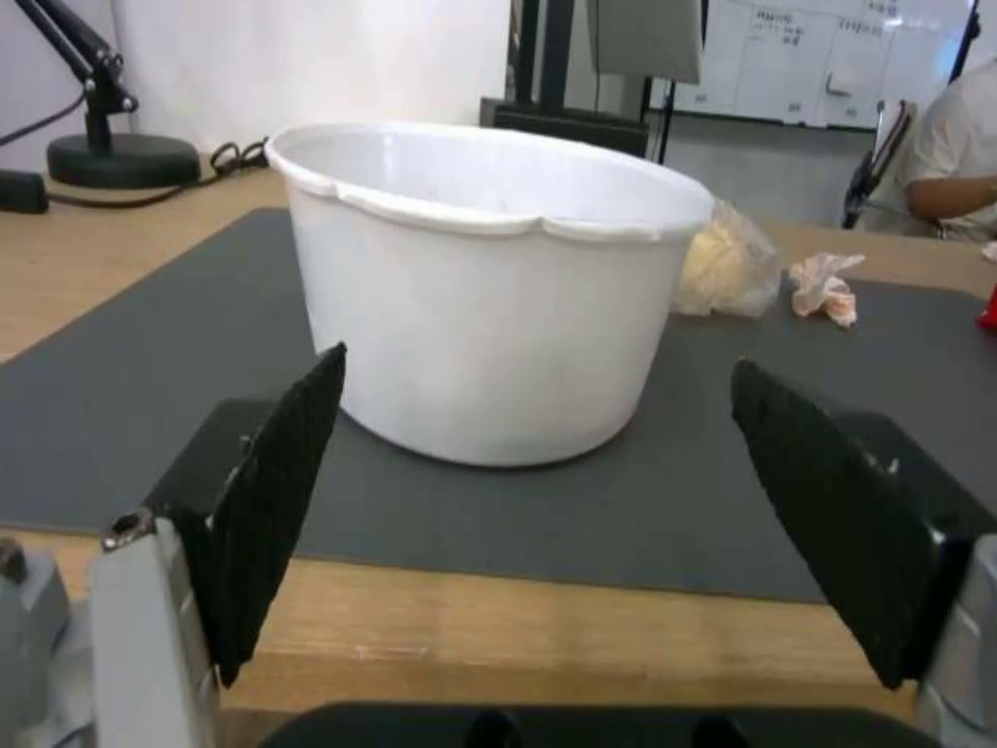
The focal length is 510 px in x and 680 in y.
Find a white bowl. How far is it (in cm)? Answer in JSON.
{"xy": [489, 281], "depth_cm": 18.6}
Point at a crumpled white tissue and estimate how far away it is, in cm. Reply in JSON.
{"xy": [824, 289], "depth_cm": 43.8}
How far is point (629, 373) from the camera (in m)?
0.237
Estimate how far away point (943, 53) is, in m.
2.635
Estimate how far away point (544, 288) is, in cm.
19.1
